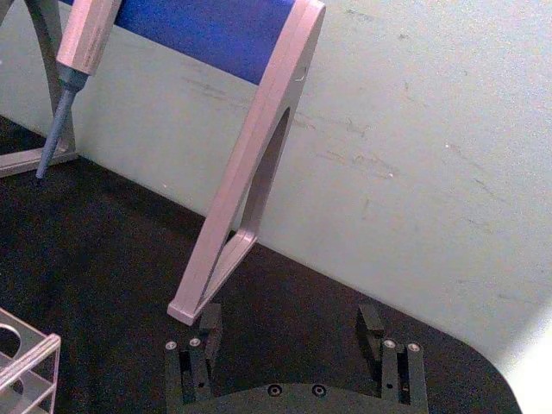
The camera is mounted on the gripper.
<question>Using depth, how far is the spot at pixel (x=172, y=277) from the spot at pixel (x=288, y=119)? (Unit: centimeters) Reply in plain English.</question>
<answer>roughly 19.3 centimetres</answer>
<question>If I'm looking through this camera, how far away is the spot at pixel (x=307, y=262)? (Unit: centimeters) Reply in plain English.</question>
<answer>It's about 44.9 centimetres away.</answer>
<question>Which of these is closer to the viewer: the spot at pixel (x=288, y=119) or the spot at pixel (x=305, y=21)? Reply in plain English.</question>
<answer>Closer: the spot at pixel (x=305, y=21)</answer>
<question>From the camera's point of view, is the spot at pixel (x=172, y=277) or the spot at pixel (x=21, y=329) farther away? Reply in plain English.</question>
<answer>I think the spot at pixel (x=172, y=277).</answer>
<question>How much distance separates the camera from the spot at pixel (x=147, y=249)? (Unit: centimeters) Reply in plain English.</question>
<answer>It's roughly 36.4 centimetres from the lens.</answer>
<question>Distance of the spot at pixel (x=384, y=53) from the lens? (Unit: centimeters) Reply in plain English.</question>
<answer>It's roughly 34.5 centimetres from the lens.</answer>
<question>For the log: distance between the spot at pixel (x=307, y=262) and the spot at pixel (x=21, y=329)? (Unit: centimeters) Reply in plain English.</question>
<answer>I'd say 32.8 centimetres.</answer>
